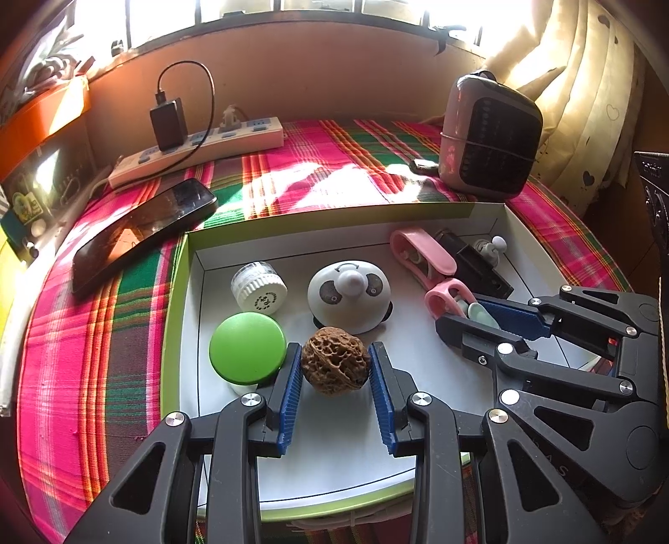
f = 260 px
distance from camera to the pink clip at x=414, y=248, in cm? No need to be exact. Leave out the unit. 16
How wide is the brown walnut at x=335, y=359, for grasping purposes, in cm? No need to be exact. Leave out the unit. 3
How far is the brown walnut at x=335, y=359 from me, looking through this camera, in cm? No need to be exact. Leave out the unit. 11
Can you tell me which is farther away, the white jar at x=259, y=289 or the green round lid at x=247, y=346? white jar
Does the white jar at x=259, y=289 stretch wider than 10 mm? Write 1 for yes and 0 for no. 1
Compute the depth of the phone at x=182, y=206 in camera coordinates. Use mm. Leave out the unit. 193
